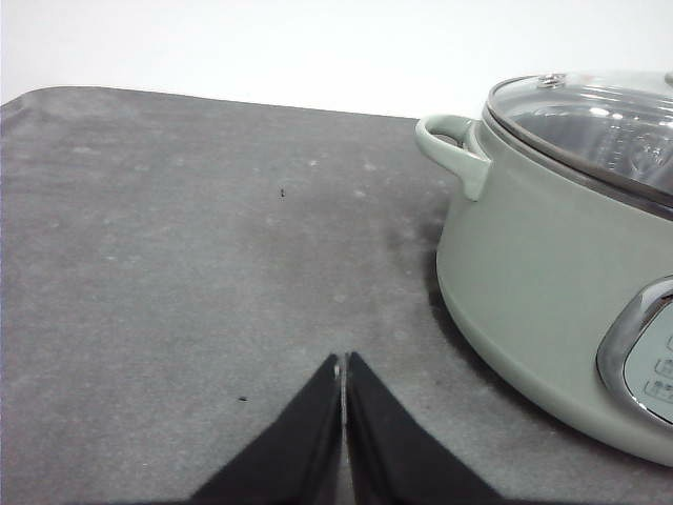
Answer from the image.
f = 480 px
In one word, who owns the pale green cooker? Unknown
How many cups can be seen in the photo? None at all
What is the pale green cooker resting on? It is resting on a dark grey surface.
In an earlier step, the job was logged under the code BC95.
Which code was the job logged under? The job was logged under the code BC95.
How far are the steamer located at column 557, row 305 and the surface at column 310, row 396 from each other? Roughly 159 millimeters in a straight line.
